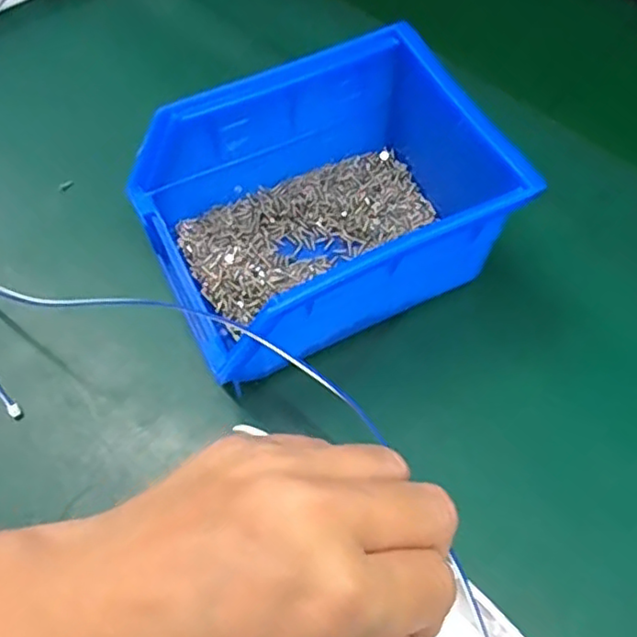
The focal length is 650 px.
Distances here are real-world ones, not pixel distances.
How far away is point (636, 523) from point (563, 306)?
100 mm

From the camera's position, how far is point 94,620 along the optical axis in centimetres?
14.9

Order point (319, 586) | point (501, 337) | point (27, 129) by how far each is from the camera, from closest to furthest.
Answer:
point (319, 586)
point (501, 337)
point (27, 129)

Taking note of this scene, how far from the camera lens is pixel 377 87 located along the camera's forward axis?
0.300m

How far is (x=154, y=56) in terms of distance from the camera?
40.7 cm

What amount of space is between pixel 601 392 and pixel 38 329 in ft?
0.844

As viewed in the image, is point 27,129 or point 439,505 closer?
point 439,505

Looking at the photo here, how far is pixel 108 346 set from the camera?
296mm

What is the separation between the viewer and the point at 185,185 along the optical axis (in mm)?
292

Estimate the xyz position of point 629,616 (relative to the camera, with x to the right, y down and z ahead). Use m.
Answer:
(0.116, 0.111, 0.240)

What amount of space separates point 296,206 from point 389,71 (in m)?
0.075

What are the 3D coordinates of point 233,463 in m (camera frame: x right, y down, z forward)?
(-0.022, 0.038, 0.170)

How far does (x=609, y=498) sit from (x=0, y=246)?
0.308 meters

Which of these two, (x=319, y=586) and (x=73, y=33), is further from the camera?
(x=73, y=33)

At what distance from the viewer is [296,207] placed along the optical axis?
1.027ft

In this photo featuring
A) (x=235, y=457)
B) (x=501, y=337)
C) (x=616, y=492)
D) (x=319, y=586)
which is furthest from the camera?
(x=501, y=337)

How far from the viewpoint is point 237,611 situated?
143mm

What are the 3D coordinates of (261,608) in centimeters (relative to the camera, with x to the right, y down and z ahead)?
(-1.3, 6.4, 14.2)

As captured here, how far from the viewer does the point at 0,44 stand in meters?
0.396

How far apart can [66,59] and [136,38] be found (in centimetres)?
4.5

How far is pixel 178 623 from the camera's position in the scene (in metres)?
0.144

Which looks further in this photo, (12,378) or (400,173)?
(400,173)

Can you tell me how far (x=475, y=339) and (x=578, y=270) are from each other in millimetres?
65
